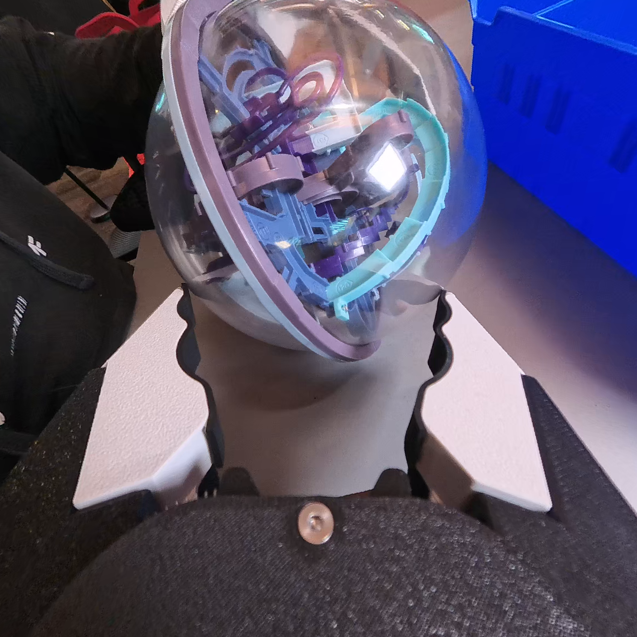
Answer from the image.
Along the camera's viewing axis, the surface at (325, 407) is 18.8 cm out.
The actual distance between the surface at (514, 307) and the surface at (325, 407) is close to 13.3 cm.
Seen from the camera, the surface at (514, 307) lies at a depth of 18.9 cm.
